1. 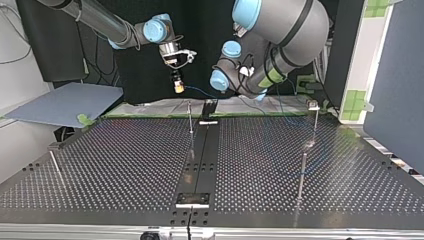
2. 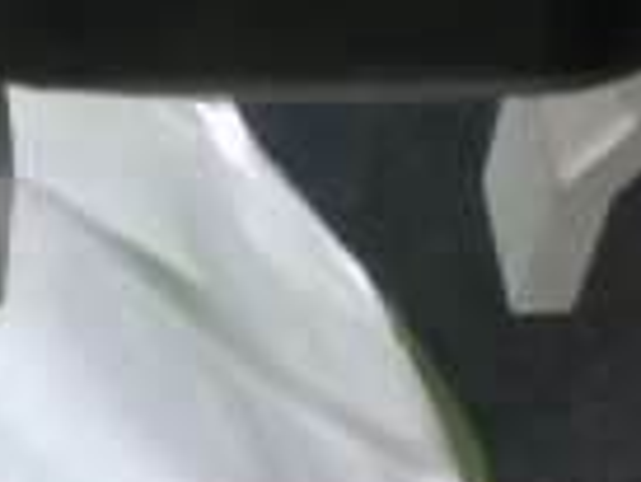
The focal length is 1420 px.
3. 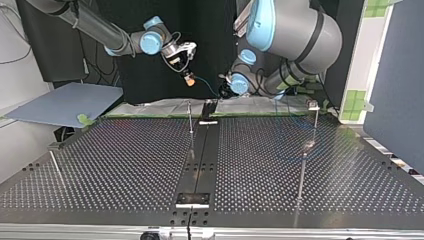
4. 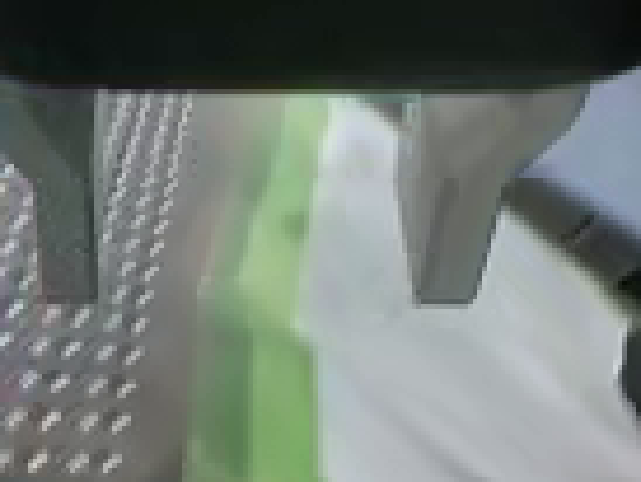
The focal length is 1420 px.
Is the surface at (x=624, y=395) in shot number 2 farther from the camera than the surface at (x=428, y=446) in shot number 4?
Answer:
yep
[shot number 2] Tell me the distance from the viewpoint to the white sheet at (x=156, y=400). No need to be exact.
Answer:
approx. 0.55 m
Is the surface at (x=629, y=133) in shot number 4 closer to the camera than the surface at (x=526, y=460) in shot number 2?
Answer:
nope
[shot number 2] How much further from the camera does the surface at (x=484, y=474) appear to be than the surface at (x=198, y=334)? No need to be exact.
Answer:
approx. 0.16 m
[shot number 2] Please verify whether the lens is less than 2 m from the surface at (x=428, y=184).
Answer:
yep
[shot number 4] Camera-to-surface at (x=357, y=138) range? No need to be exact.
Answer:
approx. 0.83 m
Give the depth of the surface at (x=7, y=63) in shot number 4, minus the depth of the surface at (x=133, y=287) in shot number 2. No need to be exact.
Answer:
-0.51 m
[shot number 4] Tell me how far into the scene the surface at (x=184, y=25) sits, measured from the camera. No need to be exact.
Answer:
approx. 0.09 m
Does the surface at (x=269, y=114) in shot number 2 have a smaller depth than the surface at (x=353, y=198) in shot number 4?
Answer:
nope
